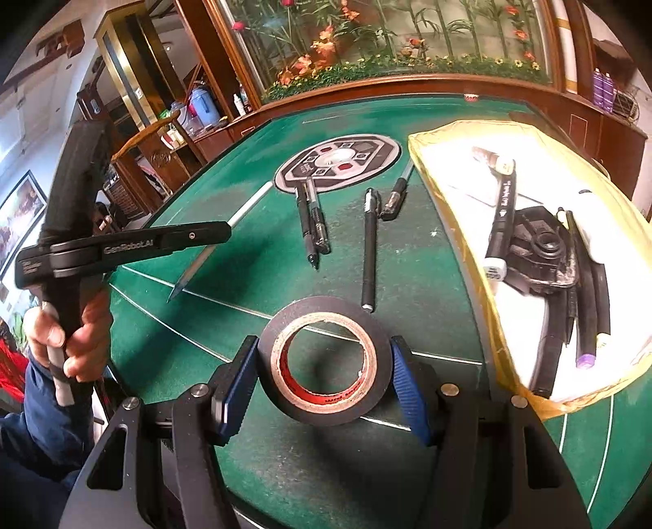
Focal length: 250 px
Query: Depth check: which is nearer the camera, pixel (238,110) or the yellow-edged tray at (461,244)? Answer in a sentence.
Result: The nearer one is the yellow-edged tray at (461,244).
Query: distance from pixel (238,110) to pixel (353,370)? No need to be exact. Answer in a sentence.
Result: That's roughly 180 centimeters.
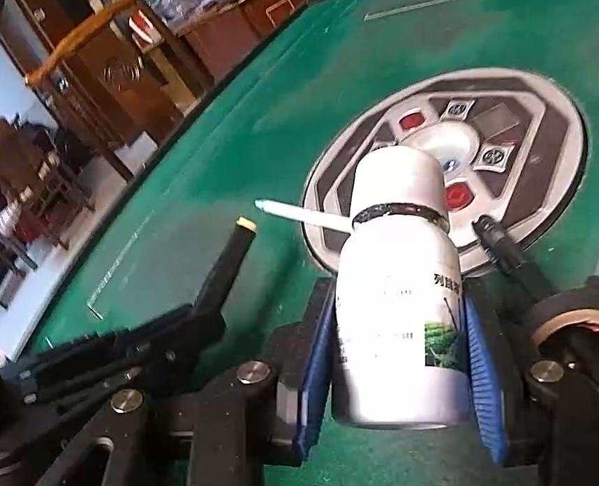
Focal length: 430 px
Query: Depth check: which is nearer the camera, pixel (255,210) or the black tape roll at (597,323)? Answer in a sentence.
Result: The nearer one is the black tape roll at (597,323).
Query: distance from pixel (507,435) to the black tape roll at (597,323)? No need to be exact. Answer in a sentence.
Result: That's roughly 8 centimeters.
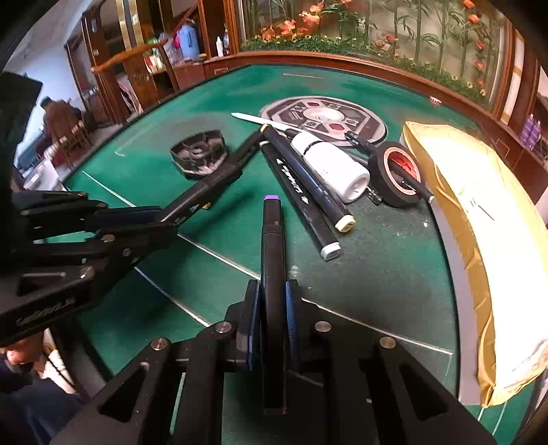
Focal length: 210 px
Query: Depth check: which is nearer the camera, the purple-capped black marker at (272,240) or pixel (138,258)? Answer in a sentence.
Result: The nearer one is pixel (138,258).
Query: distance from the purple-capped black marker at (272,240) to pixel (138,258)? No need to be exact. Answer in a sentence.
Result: That's roughly 9 centimeters.
